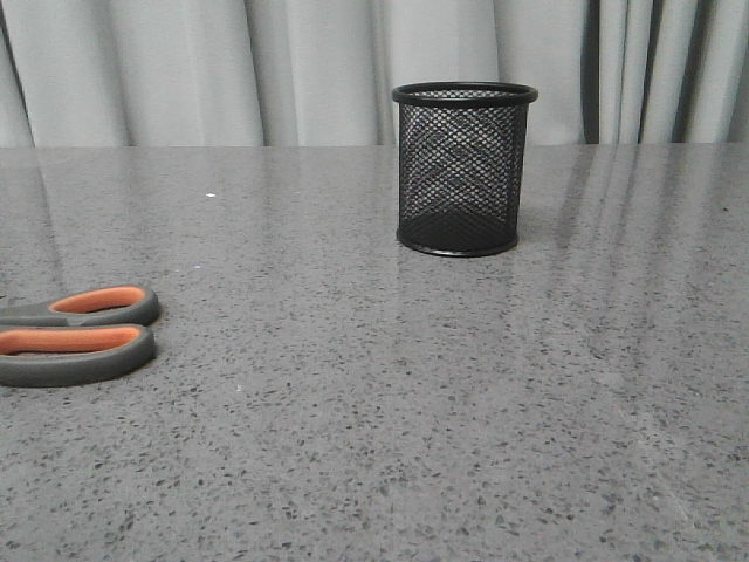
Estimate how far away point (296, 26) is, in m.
0.629
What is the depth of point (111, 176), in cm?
68.9
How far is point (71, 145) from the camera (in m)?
0.668
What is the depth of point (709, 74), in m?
0.670
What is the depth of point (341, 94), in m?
0.654
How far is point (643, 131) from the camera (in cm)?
70.1
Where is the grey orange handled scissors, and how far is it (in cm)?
(96, 333), 25.6 cm
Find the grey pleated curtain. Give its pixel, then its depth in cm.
(75, 74), 64.1 cm
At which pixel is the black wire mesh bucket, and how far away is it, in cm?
(460, 157), 33.4 cm
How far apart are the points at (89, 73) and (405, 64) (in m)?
0.352
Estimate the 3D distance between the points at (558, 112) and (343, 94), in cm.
26.4
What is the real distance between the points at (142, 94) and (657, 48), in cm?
61.5
